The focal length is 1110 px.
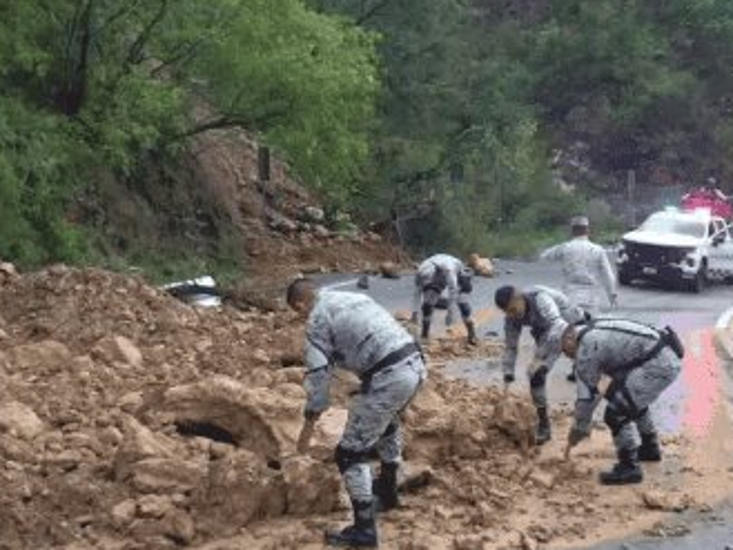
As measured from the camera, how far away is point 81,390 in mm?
8772

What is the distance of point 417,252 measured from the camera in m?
32.0

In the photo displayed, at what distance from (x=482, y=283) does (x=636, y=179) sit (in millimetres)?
23817

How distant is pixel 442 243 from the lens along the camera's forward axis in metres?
32.4

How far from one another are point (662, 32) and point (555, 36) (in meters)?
5.38

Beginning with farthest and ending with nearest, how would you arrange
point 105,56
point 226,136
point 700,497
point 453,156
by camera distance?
point 453,156 → point 226,136 → point 105,56 → point 700,497

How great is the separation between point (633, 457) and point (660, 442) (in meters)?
1.31

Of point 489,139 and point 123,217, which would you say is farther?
point 489,139

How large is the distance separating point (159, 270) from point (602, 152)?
92.1ft

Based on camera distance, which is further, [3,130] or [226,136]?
[226,136]

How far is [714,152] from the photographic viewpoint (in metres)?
46.0

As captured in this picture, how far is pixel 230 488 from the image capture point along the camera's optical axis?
669 centimetres

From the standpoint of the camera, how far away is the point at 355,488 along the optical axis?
6.39m

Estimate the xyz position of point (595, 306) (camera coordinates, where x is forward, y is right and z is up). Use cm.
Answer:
(1102, 230, -32)

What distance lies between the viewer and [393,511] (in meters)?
7.02

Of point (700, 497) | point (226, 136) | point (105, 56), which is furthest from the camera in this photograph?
point (226, 136)

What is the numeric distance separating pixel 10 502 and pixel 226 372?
4080mm

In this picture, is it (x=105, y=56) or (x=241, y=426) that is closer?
(x=241, y=426)

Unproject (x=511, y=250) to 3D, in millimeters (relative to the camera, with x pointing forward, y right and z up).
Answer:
(33438, 4385, 741)

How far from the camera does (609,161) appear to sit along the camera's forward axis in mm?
46261

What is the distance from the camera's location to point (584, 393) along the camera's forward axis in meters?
8.24

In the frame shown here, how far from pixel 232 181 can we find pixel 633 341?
2459 cm

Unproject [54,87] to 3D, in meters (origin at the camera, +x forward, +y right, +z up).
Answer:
(19.64, -5.31, 3.22)
